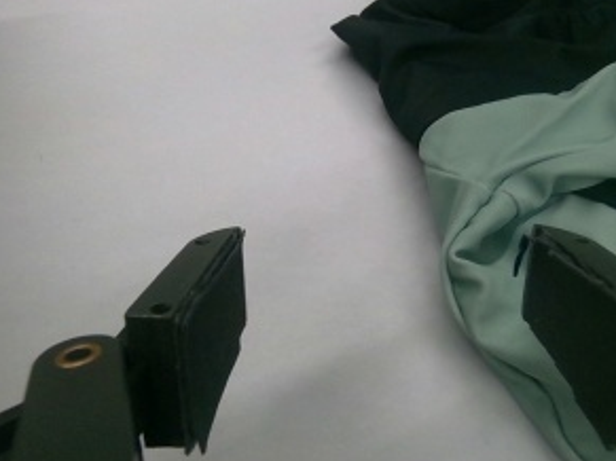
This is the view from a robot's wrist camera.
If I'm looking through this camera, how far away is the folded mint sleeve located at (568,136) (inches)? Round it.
Roughly 5 in from the viewpoint.

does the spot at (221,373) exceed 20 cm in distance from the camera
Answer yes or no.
No.

